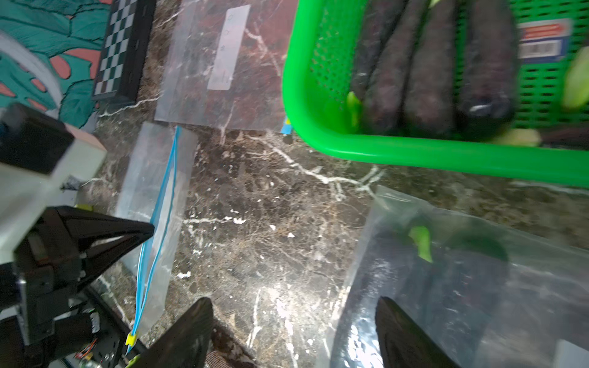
What's the lateral misalignment of the dark eggplant seen at (428, 106) relative to the jaws? Measure in centimeters.
11.0 centimetres to the right
how about the dark eggplant seen at (428, 106), up or down from the tool axis in the gripper cam?
up
Is the gripper going to be short of the dark eggplant seen at (428, 106) even after moving 8.6 centimetres in the direction it points? Yes or no?
yes
